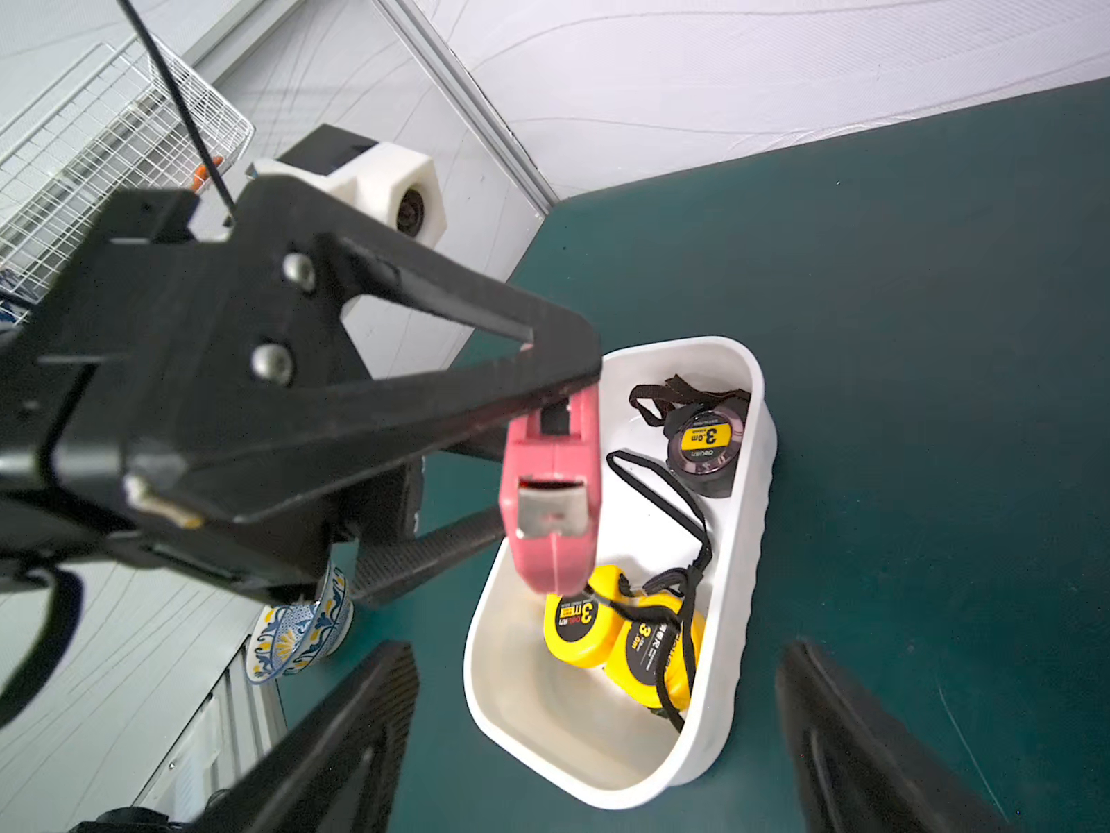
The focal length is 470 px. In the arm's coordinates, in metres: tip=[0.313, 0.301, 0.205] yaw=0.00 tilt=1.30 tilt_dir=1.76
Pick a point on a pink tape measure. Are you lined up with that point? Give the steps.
Pink tape measure: pixel (549, 497)
Where the gripper would land if it went straight down: (830, 804)
Offset right in the picture ≈ 0.004 m
Offset up in the picture ≈ 0.024 m
Picture right, in the arm's axes = (cos(yaw), sin(yaw)) = (cos(0.00), sin(0.00)) = (1.000, 0.000)
Picture up, in the arm's axes = (-sin(yaw), cos(yaw)) = (0.000, 1.000)
Move = offset right × picture right + offset up × picture up = 0.004 × (1.000, 0.000) + 0.024 × (0.000, 1.000) = (0.004, 0.024) m
Target = tip + move = (0.313, 0.301) + (0.004, 0.024) = (0.317, 0.325) m
Length of the move = √(0.004² + 0.024²) = 0.024 m
Lined up (within 0.02 m)? 0.024 ≥ 0.02, so no
